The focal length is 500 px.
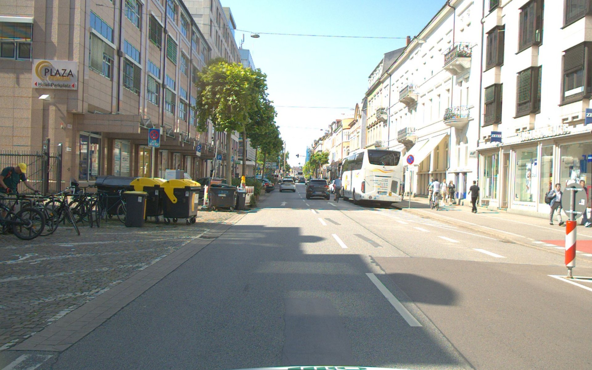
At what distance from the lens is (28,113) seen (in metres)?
25.5

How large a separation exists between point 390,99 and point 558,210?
42.8 m

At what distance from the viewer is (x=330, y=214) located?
852 inches

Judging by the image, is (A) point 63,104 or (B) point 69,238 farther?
(A) point 63,104

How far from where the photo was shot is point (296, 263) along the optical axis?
9021mm

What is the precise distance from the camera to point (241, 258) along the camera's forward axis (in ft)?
31.4

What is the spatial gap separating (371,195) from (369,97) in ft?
169

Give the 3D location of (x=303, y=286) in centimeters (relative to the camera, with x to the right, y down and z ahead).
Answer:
(3, 139, 694)

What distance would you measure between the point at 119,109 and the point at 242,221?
55.9ft

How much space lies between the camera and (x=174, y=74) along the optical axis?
46.1 metres

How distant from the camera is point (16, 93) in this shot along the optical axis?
83.6 feet

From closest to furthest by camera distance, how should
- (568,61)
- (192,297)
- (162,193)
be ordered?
(192,297)
(162,193)
(568,61)

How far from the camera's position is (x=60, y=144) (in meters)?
25.4

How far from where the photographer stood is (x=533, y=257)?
1089 cm

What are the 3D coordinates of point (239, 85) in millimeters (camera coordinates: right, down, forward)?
(-3155, -4708, 25459)

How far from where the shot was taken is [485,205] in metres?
30.6

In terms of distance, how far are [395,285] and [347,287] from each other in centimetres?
69

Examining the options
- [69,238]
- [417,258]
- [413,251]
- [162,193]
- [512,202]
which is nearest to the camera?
[417,258]

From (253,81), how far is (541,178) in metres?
15.2

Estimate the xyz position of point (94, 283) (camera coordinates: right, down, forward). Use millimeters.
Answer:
(-2958, 1382, 7138)

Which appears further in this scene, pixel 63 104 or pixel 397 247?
pixel 63 104

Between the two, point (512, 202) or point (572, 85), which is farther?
point (512, 202)

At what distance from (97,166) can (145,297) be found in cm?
2563
